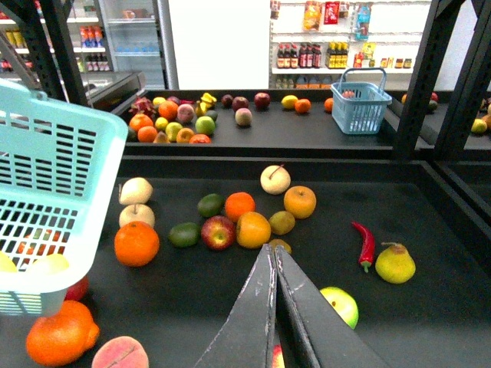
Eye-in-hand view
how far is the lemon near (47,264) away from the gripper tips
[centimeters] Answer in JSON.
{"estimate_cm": 44.8}
